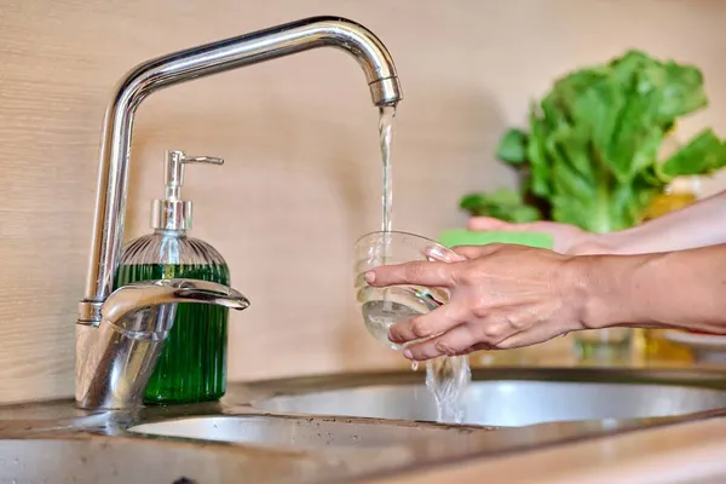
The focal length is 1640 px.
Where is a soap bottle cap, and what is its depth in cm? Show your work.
Position in the image: (172, 199)
Endpoints: (165, 229), (186, 155)
Span in pixels = √((186 - 165)² + (229 - 155)²) = 77 px
Real span ≈ 5.7 cm
Distance = focal length × real span / span in pixels = 1640 × 5.7 / 77 = 121.4 cm
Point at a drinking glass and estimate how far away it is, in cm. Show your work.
Position in the image: (396, 295)
Endpoints: (380, 341), (409, 234)
Span in pixels = √((409 - 380)² + (341 - 234)²) = 111 px
Real span ≈ 8.1 cm
Distance = focal length × real span / span in pixels = 1640 × 8.1 / 111 = 119.7 cm
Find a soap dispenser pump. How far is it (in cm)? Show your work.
Position in the image: (191, 322)
Endpoints: (167, 153), (194, 399)
Span in pixels = √((194 - 167)² + (399 - 153)²) = 247 px
Real span ≈ 18.4 cm
Distance = focal length × real span / span in pixels = 1640 × 18.4 / 247 = 122.2 cm
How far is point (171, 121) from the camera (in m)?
1.310
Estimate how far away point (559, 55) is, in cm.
174.4
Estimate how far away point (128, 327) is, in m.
1.138
